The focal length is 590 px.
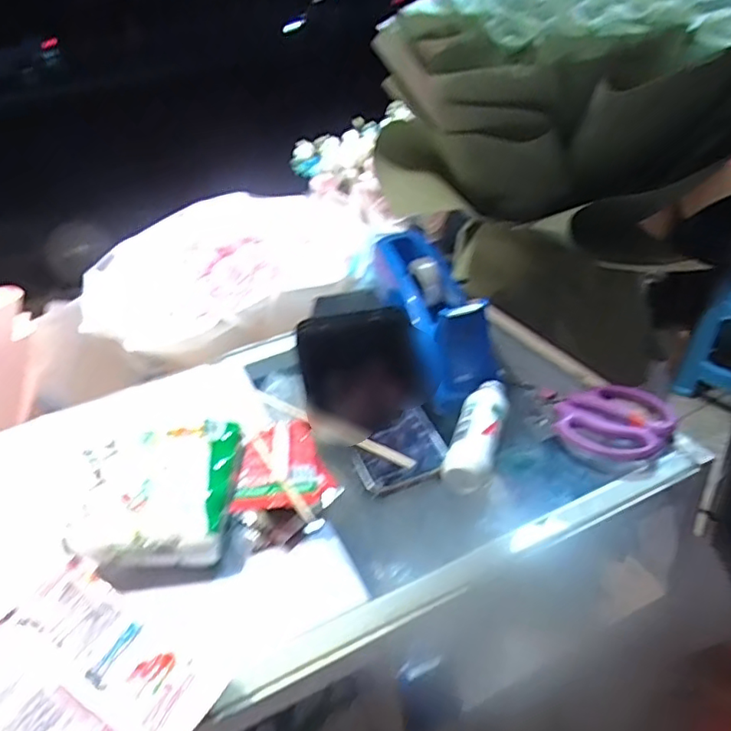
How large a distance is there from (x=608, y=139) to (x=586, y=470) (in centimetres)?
32.9

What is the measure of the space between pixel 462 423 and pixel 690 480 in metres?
0.183

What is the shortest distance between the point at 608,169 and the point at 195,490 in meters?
0.519

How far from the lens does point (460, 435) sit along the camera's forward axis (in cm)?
48.4

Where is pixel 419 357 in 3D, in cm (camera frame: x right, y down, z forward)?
(4.9, -0.7, 54.3)

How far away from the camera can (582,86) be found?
1.875 feet

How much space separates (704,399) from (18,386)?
168.3cm

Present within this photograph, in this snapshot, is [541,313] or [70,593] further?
[541,313]

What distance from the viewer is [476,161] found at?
674 millimetres

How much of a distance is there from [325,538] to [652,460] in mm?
272

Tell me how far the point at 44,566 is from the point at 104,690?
135 millimetres

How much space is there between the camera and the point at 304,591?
42.4cm

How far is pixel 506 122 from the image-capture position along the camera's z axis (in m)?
0.611

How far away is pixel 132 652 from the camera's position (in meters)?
0.372

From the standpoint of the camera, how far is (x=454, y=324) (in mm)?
525

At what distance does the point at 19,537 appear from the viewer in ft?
1.567

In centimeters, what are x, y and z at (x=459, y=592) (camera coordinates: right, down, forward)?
(6.7, 16.2, 42.3)

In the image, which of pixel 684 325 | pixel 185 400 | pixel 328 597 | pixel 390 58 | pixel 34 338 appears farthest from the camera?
pixel 684 325

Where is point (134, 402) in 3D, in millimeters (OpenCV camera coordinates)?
(-248, 40, 639)

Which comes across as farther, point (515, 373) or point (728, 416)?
point (728, 416)

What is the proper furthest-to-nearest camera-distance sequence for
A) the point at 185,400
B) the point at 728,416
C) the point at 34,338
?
1. the point at 728,416
2. the point at 34,338
3. the point at 185,400

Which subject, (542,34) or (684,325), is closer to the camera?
(542,34)

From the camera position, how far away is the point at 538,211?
723mm
